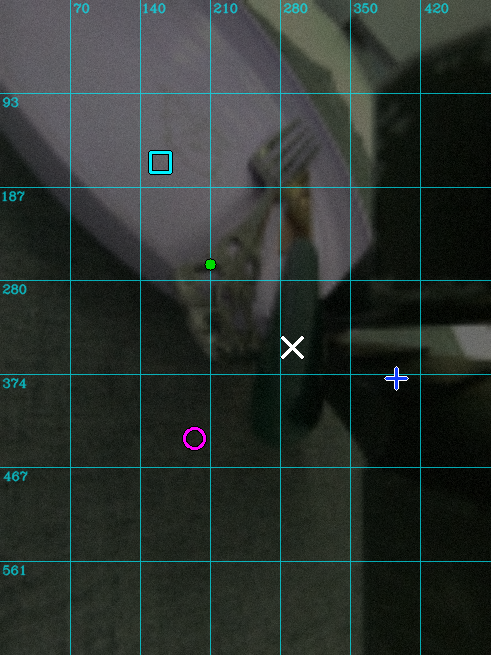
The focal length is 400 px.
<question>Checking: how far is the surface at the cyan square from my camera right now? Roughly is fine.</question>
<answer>approximately 0.15 m</answer>
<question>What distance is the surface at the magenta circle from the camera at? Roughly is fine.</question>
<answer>approximately 0.11 m</answer>
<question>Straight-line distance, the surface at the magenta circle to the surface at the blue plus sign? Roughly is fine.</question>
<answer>approximately 0.06 m</answer>
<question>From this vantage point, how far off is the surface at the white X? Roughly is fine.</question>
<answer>approximately 0.10 m</answer>
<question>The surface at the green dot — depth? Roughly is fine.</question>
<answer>approximately 0.12 m</answer>
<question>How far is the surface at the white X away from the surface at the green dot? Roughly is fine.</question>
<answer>approximately 0.04 m</answer>
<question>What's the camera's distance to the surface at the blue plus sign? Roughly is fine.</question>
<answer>approximately 0.07 m</answer>
